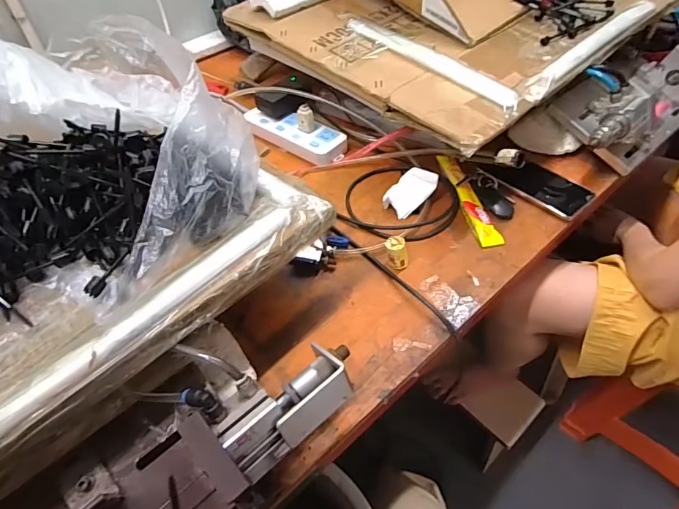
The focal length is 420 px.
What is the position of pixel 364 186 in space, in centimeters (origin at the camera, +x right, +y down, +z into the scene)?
(3.9, -10.9, 67.1)

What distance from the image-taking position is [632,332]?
590 millimetres

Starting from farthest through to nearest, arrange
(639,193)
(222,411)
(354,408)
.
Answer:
(639,193), (354,408), (222,411)

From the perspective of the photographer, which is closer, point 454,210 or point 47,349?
point 47,349

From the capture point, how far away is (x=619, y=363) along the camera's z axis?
0.621 meters

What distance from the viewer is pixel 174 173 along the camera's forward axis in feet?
1.179

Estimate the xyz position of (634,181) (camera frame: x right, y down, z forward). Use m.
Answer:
(0.660, -0.163, 0.935)

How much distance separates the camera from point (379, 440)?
1097 millimetres

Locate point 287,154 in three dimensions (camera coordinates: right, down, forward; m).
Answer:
(-0.091, -0.175, 0.730)

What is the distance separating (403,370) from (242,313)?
21.1 cm

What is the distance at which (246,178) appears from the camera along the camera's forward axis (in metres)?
0.432

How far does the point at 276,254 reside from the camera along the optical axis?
1.347 feet

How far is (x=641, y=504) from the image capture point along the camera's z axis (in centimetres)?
93.8

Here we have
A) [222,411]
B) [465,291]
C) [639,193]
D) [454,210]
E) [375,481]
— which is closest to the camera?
[222,411]

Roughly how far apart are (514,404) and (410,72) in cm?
79.1

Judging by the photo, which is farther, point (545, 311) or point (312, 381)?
point (545, 311)

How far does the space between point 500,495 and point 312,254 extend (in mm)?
868

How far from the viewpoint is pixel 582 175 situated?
66.3 centimetres

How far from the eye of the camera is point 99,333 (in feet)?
1.126

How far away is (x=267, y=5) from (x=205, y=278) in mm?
589

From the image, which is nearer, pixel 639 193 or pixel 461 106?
pixel 461 106

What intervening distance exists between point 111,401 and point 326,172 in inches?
17.47

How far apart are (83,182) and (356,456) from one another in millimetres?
942
